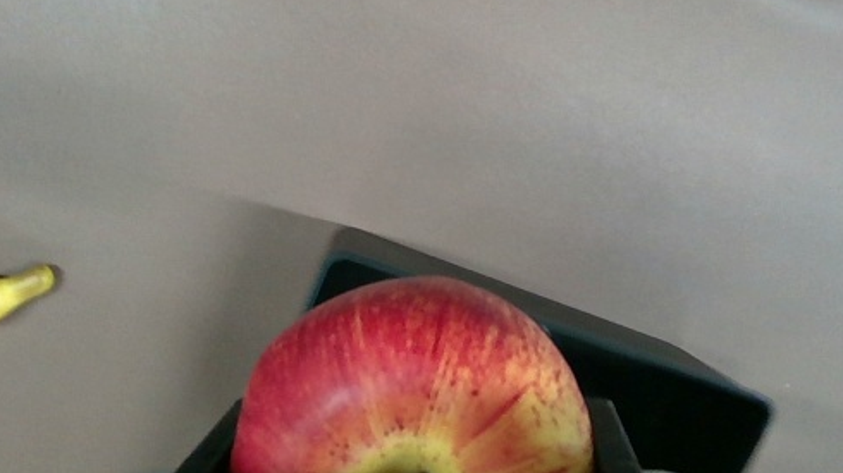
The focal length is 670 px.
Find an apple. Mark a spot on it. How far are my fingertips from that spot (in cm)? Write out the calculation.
Where the fingertips would meet: pixel (421, 447), depth: about 16.4 cm
Apple: pixel (413, 444), depth: about 11.5 cm
Forward = object depth - fingertip depth = 11.5 - 16.4 = -4.9 cm
Right of the fingertips: about 0.2 cm
Down from the fingertips: about -1.9 cm
Total distance = sqrt(forward^2 + right^2 + down^2) = sqrt((-4.9)^2 + 0.2^2 + (-1.9)^2) = 5.3 cm
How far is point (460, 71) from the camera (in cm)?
46.6
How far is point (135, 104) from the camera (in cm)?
43.3
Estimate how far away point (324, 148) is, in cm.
46.0
